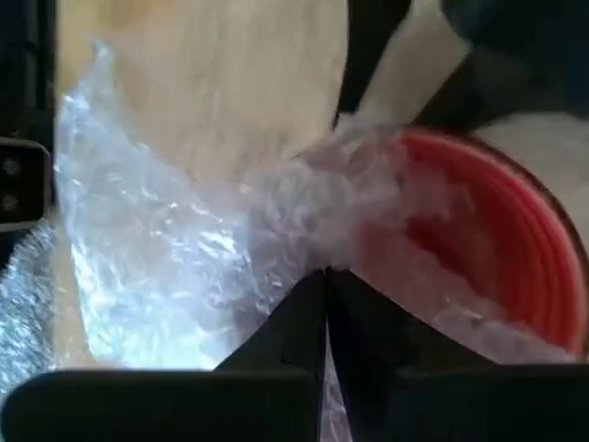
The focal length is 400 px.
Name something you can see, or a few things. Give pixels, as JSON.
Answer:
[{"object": "red mug", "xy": [512, 246]}]

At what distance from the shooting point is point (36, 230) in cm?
22.0

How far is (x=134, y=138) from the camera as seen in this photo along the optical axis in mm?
211

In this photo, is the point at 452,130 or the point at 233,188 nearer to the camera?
the point at 452,130

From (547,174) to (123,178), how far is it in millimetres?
211

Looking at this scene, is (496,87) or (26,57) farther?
(26,57)

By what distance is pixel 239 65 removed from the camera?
7.86 inches

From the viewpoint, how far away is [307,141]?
19.8cm

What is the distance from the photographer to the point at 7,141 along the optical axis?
186mm

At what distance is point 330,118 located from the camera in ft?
0.64

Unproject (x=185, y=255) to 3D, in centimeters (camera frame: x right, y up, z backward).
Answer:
(-5.8, -1.9, -21.3)

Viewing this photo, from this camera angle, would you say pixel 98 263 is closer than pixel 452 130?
No

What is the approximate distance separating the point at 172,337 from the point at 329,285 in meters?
0.15

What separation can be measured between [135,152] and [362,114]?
120 millimetres

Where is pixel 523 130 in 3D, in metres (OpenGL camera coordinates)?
(0.105, 0.041, -0.183)

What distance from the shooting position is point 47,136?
215 millimetres

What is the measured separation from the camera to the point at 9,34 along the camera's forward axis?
0.717 feet

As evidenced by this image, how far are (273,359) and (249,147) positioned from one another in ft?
0.51
